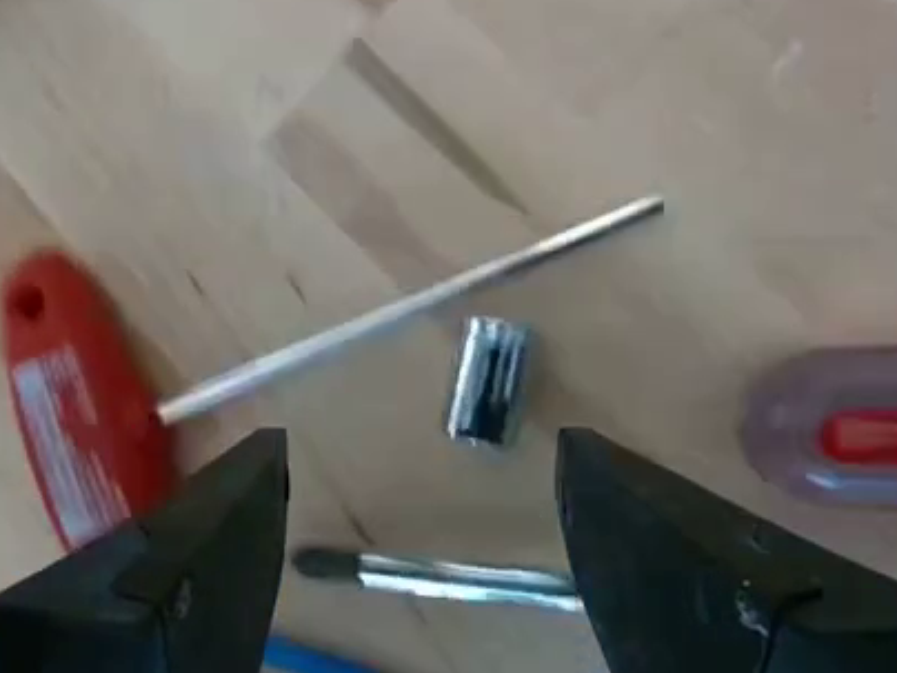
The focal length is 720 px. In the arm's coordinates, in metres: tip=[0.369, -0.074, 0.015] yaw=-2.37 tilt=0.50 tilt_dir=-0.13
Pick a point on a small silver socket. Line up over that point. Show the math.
Small silver socket: at (489, 383)
Going straight down, the gripper lands at: (462, 445)
Gap right in the image ≈ 0.006 m
Gap up in the image ≈ 0.012 m
Image right, in the arm's axes = (cos(yaw), sin(yaw)) = (cos(-2.37), sin(-2.37)) = (-0.717, -0.697)
Image up, in the arm's axes = (-sin(yaw), cos(yaw)) = (0.697, -0.717)
Move = gap right * image right + gap up * image up = 0.006 * (-0.717, -0.697) + 0.012 * (0.697, -0.717) = (0.004, -0.013) m
Target = tip + move = (0.369, -0.074) + (0.004, -0.013) = (0.373, -0.087) m
Length of the move = sqrt(0.004^2 + (-0.013)^2) = 0.014 m
Lined up already (within 0.02 m)? 0.014 < 0.02, so yes
